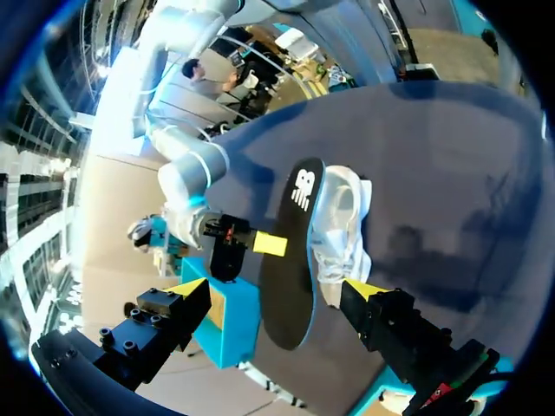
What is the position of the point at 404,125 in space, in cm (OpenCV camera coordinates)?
(30.1, -20.4, 31.6)

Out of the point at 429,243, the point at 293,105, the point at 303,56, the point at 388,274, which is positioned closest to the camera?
the point at 429,243

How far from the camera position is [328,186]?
13.86 inches

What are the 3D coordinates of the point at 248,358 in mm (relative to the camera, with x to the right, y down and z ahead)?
(-98, 520, 495)

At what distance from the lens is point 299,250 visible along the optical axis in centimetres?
20.9

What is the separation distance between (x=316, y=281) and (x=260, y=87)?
2.32 metres

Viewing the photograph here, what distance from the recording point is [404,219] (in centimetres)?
30.4

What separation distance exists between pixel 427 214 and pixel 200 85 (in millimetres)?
2142

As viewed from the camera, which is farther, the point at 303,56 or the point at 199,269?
the point at 303,56

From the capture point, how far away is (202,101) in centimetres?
183.7

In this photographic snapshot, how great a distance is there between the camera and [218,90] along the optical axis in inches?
61.75

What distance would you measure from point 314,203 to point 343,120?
35.8cm

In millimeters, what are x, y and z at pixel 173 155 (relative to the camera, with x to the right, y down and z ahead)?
(-265, -147, 407)

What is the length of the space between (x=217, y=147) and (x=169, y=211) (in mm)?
198

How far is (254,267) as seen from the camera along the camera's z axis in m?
0.58

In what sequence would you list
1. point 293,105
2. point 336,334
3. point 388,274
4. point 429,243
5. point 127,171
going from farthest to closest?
point 127,171
point 293,105
point 336,334
point 388,274
point 429,243

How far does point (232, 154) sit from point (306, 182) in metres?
0.66

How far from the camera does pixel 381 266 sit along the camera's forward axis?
12.66 inches

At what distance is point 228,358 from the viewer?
431 mm

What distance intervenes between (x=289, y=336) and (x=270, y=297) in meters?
0.06

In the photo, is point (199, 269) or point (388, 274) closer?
point (388, 274)

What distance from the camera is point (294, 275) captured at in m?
0.21
